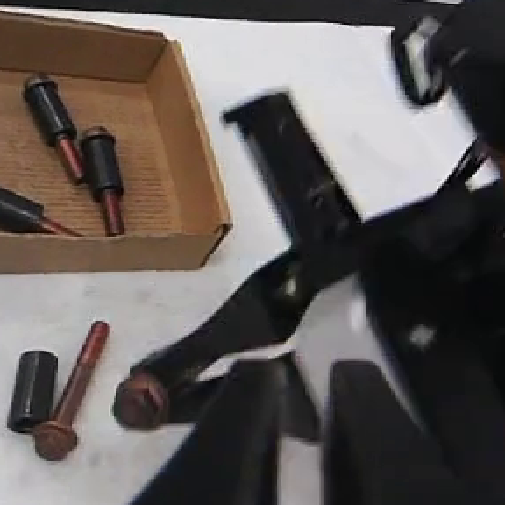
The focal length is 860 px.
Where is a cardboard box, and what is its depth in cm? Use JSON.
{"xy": [123, 78], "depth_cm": 55.1}
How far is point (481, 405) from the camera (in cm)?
21.5
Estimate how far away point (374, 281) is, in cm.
24.0
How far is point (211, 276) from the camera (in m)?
0.486
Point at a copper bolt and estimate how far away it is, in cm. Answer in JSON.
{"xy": [56, 437], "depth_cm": 37.6}
